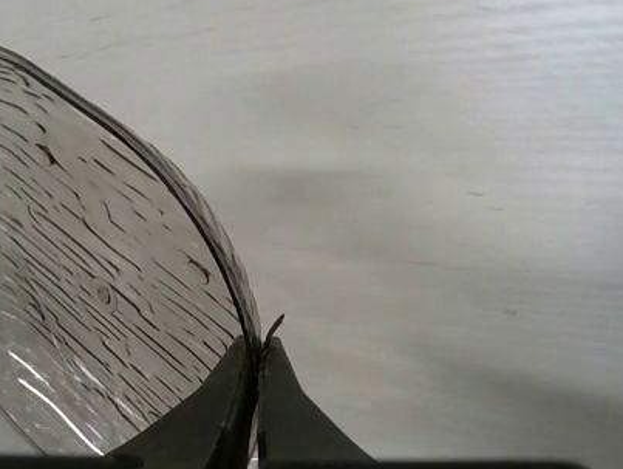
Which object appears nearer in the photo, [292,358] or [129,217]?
[129,217]

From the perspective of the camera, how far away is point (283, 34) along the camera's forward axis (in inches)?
9.66

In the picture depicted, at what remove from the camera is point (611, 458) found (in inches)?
7.43

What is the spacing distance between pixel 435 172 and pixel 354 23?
63 millimetres

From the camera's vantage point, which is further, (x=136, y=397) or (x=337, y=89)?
(x=337, y=89)

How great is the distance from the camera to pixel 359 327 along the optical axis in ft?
0.780

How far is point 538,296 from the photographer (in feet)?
0.650

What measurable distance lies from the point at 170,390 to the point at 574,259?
0.429ft

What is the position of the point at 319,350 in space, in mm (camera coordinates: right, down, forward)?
(3, 48, 250)

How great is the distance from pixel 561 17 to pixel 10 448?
428mm

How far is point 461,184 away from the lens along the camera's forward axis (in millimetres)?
210

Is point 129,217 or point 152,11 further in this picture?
point 152,11

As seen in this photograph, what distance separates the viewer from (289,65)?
0.245 meters

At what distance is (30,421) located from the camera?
208mm

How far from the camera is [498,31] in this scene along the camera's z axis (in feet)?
0.652

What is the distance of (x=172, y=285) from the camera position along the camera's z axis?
6.72 inches

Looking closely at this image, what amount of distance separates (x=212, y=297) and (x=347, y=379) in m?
0.097

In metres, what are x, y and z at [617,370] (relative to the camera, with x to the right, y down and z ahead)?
(0.094, 0.042, 0.186)

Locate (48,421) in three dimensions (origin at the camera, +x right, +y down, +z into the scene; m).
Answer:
(-0.093, 0.066, 0.204)

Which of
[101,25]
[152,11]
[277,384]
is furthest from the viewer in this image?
[101,25]

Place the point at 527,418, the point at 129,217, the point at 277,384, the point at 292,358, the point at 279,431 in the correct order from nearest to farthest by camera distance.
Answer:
the point at 279,431, the point at 277,384, the point at 129,217, the point at 527,418, the point at 292,358

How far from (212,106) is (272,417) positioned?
0.664 feet

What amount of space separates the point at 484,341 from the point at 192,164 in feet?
0.498
